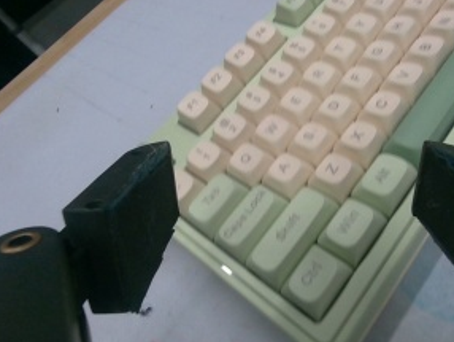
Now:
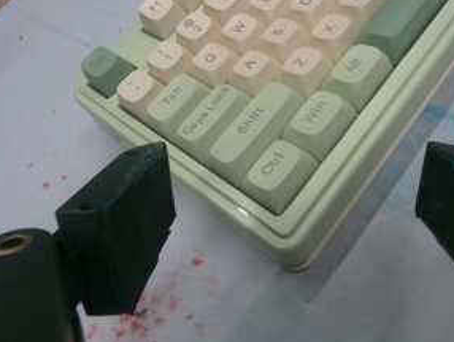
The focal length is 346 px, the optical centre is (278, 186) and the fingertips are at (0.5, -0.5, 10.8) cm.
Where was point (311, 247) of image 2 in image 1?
out of view
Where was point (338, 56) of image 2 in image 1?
[367, 163]
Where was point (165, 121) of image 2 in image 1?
[207, 222]
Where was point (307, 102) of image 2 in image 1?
[340, 209]
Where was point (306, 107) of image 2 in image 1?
[340, 215]
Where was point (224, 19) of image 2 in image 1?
[257, 120]
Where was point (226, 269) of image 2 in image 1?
out of view
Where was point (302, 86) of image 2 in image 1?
[335, 192]
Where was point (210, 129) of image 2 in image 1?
[250, 233]
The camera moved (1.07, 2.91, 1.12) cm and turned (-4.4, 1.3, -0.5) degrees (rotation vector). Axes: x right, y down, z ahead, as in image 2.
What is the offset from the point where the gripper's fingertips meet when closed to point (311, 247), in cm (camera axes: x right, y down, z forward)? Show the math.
In image 1: out of view, so can't triangulate
Estimated depth ≈ 11.6 cm
Right of the camera = (x - centre x) * depth / focal length = (311 - 278) * 11.6 / 346 = 1.1 cm
Down from the camera = (y - centre y) * depth / focal length = (247 - 186) * 11.6 / 346 = 2.0 cm
Offset = (right, down, depth) - fingertips = (1.1, 2.0, 11.6) - (0.5, -0.5, 10.8) = (0.6, 2.5, 0.8) cm
Between the fingers? no
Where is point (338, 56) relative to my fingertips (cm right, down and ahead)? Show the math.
In image 1: (367, 163)
Lens distortion: small
With the camera's turn undone = (367, 163) rotated by (4.4, -1.3, 0.5) degrees = (360, 137)
Disparity in y = 137 - 56 = 81 px
Pixels from centre = 137 - 186 = -49 px
Depth = (focal length * move down - pixels from centre * move ahead) / disparity = (346 * 2.91 - (-49) * 1.12) / 81 = (1006.86 - (-54.88)) / 81 = 1061.74 / 81 = 13.1 cm
Right of the camera = (x - centre x) * depth / focal length = (338 - 278) * 13.1 / 346 = 2.3 cm
Down from the camera = (y - centre y) * depth / focal length = (56 - 186) * 13.1 / 346 = -4.9 cm
Offset = (right, down, depth) - fingertips = (2.3, -4.9, 13.1) - (0.5, -0.5, 10.8) = (1.8, -4.4, 2.3) cm
Between the fingers? no
